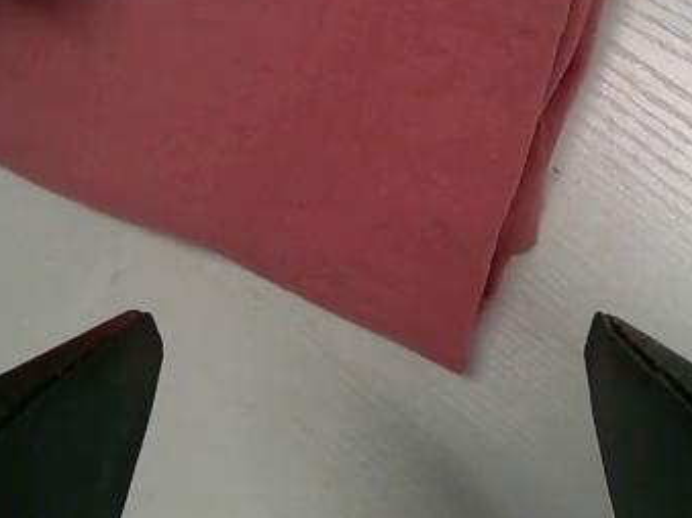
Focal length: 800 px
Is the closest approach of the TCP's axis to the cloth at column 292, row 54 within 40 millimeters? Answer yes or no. no
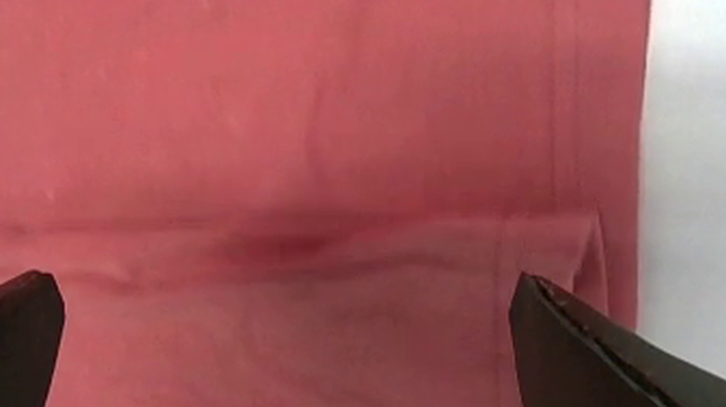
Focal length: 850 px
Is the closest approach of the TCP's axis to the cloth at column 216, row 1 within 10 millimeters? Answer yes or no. no
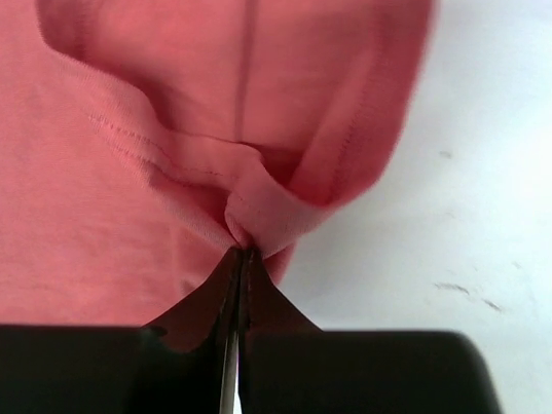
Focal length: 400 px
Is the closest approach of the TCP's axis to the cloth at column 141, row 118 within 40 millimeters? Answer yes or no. no
